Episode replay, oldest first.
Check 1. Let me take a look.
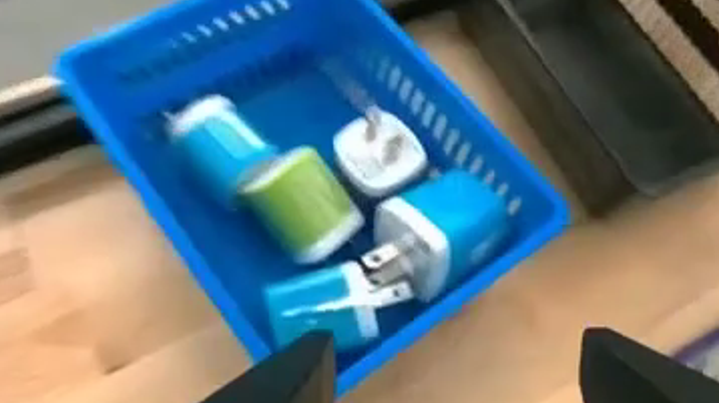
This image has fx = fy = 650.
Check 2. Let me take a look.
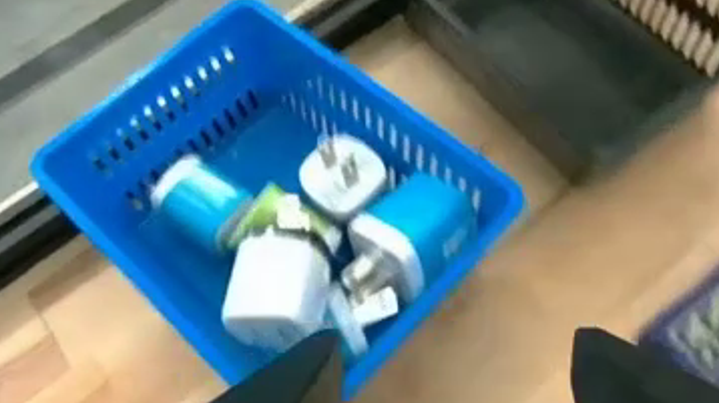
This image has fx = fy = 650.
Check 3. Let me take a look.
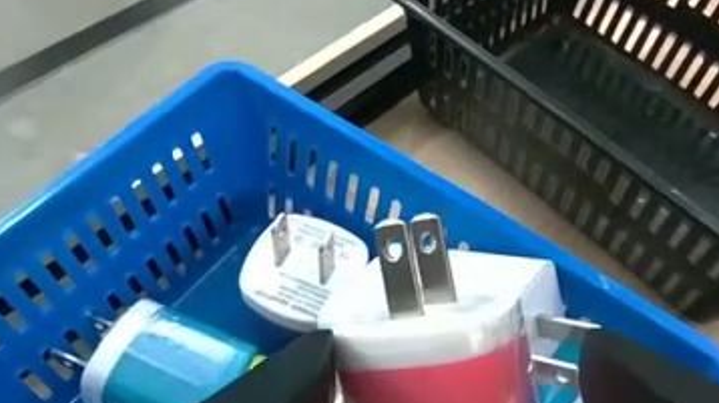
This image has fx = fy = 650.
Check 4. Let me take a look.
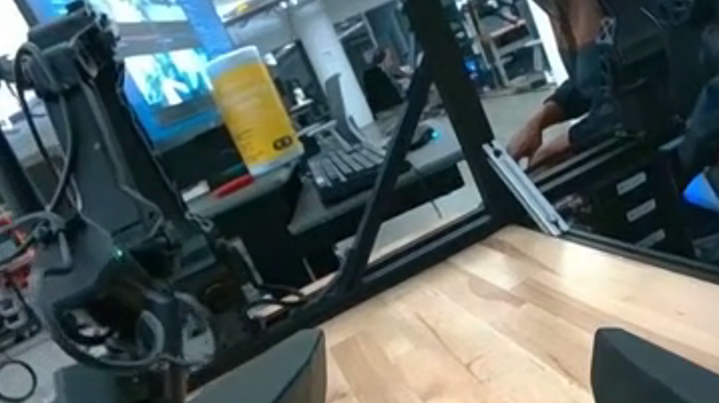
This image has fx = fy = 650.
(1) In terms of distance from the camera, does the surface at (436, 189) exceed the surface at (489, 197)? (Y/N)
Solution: Y.
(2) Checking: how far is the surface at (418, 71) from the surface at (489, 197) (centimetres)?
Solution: About 18.0 centimetres.
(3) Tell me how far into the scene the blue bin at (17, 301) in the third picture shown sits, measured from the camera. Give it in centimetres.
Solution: About 15.4 centimetres.
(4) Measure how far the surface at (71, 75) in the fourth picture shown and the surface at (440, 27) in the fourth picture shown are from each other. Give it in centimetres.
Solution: About 40.6 centimetres.
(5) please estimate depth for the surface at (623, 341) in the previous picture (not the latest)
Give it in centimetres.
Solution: About 9.4 centimetres.
